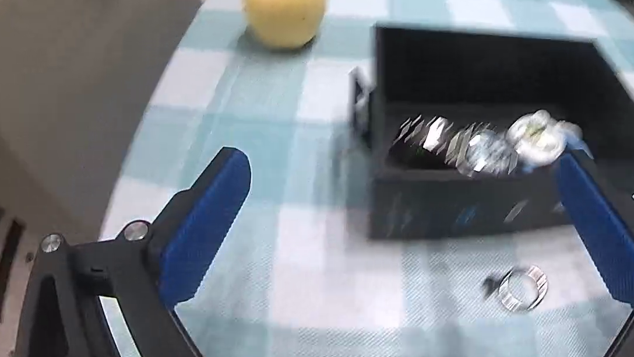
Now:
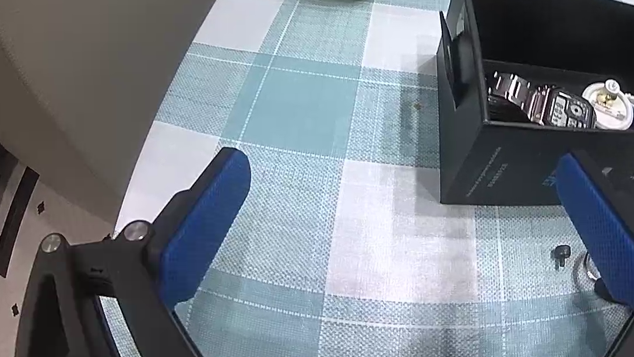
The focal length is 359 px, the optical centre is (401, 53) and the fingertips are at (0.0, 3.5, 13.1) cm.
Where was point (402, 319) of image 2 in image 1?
[340, 344]
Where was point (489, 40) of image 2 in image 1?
[408, 88]
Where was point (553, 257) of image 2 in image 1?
[484, 285]
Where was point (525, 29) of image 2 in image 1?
[445, 73]
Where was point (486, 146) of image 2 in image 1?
[385, 198]
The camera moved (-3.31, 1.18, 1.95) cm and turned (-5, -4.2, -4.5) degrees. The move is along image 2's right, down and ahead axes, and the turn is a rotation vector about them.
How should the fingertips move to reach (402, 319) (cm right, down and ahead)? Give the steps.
In image 1: (340, 344)
Lens distortion: too large to triangulate
Depth ≈ 12.8 cm
Right of the camera ≈ 0.1 cm
Down from the camera ≈ 11.9 cm
Offset = (right, down, depth) - fingertips = (0.1, 11.9, 12.8) - (0.0, 3.5, 13.1) = (0.1, 8.4, -0.3) cm
Is that point where the fingertips would close? no
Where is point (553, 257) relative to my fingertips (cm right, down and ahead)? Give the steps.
In image 1: (484, 285)
Lens distortion: too large to triangulate
Depth ≈ 15.5 cm
Right of the camera ≈ 8.1 cm
Down from the camera ≈ 10.8 cm
Offset = (right, down, depth) - fingertips = (8.1, 10.8, 15.5) - (0.0, 3.5, 13.1) = (8.1, 7.3, 2.4) cm
Is that point where the fingertips would close? no
